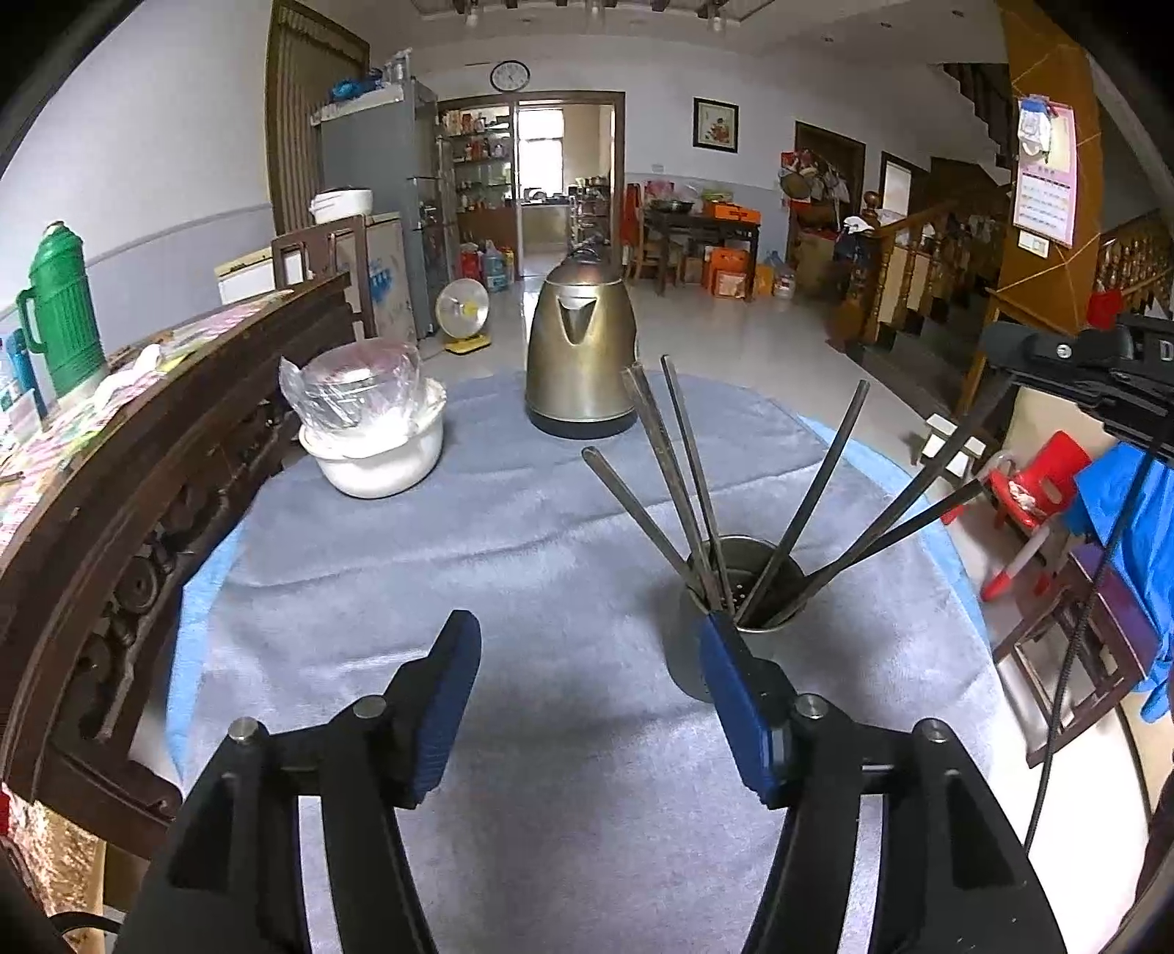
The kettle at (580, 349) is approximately 13.4 cm in width.
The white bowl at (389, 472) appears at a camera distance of 45.8 cm.
